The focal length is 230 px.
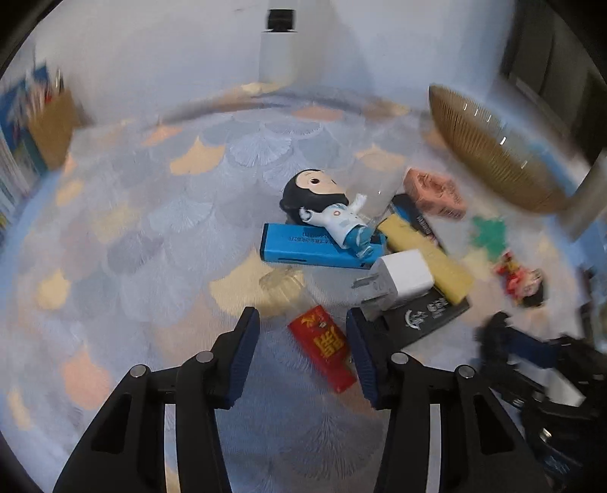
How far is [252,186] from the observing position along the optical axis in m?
0.178

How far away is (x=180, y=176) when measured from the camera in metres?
0.181

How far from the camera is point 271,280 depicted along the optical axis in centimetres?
13.7

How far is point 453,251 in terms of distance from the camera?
0.161 metres

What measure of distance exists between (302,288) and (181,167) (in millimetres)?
159

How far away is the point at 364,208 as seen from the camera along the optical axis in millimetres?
176

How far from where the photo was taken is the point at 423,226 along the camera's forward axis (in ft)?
0.515

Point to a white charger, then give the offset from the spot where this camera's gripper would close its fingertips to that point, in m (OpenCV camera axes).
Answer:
(398, 283), offset (0.052, -0.019, -0.017)

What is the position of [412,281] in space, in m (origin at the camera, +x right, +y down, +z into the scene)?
(0.060, 0.015, 0.115)

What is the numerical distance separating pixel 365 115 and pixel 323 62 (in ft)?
0.395

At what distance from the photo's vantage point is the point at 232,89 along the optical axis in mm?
211

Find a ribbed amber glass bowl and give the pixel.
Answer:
(493, 152)

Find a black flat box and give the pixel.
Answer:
(425, 315)

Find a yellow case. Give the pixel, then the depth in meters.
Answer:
(429, 258), 0.131 meters

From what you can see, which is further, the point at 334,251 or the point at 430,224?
the point at 430,224

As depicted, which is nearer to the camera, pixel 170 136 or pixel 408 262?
pixel 408 262

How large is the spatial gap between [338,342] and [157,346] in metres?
0.102

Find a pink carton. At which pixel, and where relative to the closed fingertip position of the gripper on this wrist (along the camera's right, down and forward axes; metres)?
(436, 193), offset (0.117, -0.085, 0.040)

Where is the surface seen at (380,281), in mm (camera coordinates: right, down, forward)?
(45, 16, 125)

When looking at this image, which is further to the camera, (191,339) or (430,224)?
(430,224)

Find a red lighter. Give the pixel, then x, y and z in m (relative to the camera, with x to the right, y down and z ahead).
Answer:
[323,347], at (0.011, 0.048, 0.112)

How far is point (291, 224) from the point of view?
161 millimetres

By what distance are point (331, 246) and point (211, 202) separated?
9.7 cm
